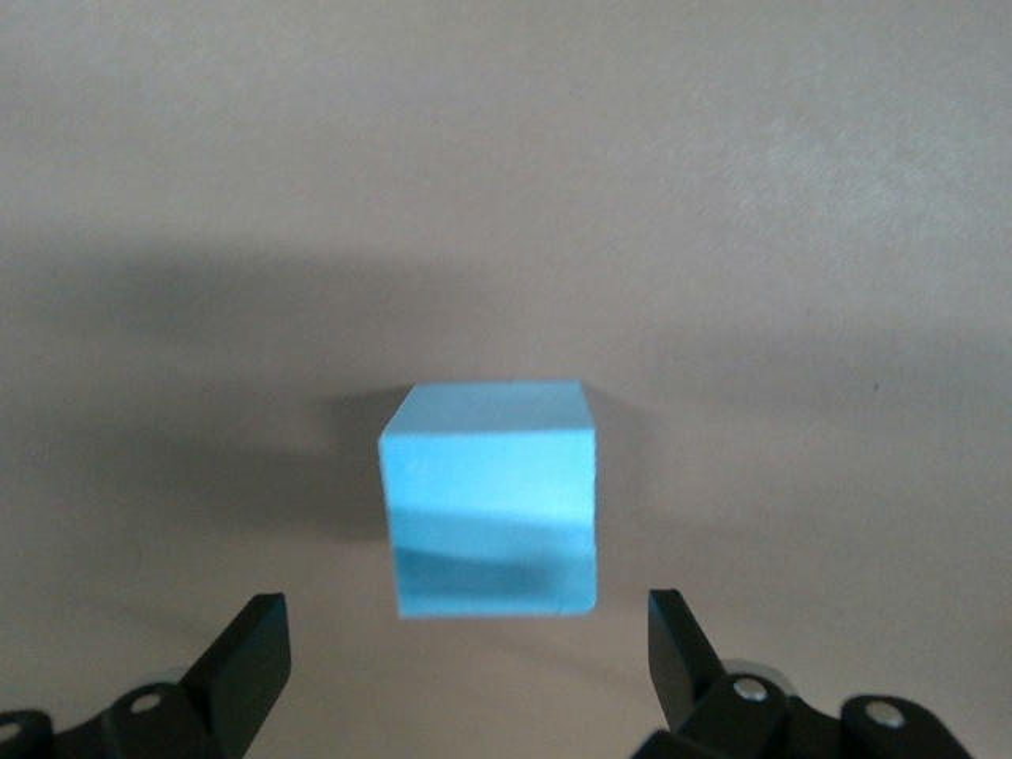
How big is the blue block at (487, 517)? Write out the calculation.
Physical size ≈ 7.8 cm
Endpoints: (486, 383), (489, 616)
Size in pixels = √((489 - 486)² + (616 - 383)²) = 233 px
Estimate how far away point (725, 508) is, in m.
0.237
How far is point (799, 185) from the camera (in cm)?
20.8
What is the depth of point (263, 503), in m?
0.241
